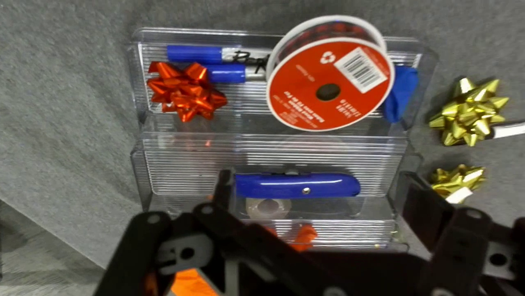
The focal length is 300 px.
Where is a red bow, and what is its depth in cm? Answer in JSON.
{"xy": [187, 92], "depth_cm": 24.6}
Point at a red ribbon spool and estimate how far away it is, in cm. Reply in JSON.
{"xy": [300, 84], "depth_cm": 23.0}
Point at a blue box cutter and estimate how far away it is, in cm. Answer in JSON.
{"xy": [297, 184], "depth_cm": 28.9}
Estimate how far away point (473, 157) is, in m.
0.35
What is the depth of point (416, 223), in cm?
14.1
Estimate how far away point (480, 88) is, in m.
0.28
